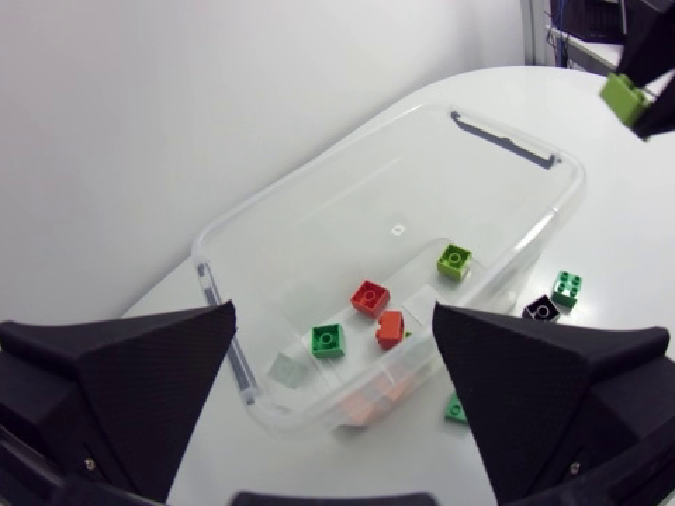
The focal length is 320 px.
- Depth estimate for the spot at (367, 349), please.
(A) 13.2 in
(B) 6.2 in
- A
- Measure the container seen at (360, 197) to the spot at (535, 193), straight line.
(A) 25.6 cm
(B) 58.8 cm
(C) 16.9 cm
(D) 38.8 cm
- C
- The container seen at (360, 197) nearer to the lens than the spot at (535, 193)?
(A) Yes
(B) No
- B
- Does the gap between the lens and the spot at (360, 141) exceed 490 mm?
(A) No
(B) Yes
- A
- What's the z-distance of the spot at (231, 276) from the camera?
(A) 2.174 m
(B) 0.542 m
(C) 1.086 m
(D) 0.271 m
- D
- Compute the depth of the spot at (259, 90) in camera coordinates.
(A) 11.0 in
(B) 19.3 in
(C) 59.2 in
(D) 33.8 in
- B
